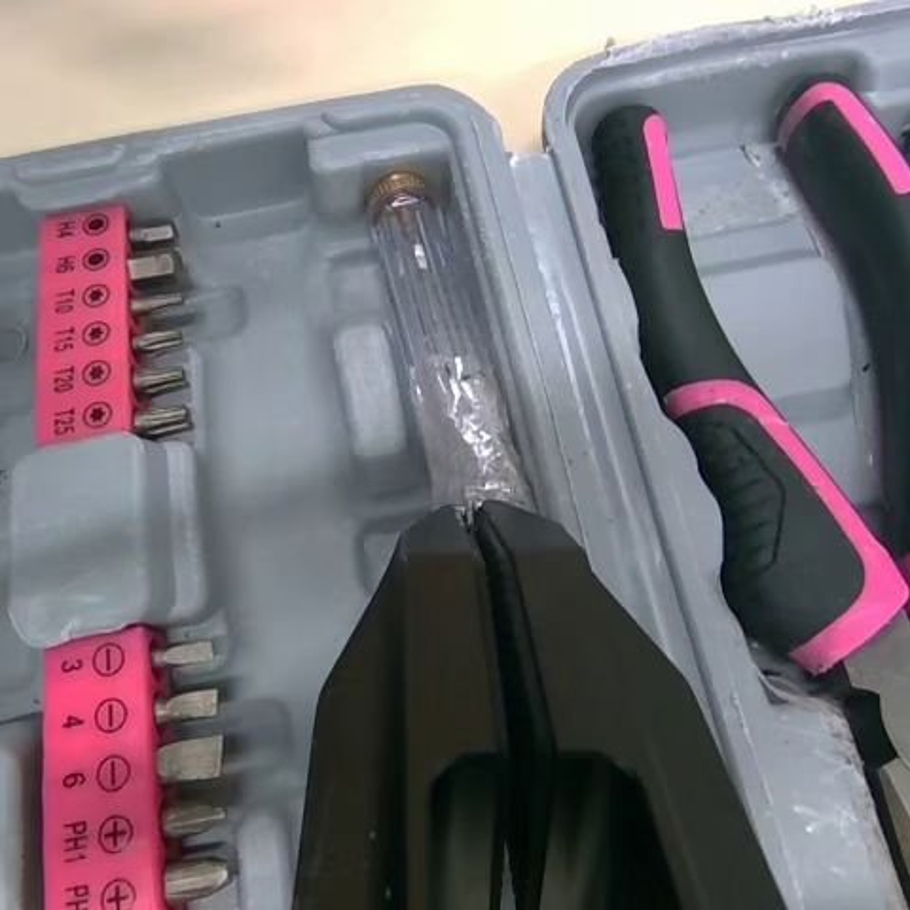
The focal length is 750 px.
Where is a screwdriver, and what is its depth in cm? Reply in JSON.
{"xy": [814, 586], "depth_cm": 10.0}
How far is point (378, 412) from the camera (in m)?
0.121
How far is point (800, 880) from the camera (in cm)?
9.3
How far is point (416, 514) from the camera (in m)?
0.115
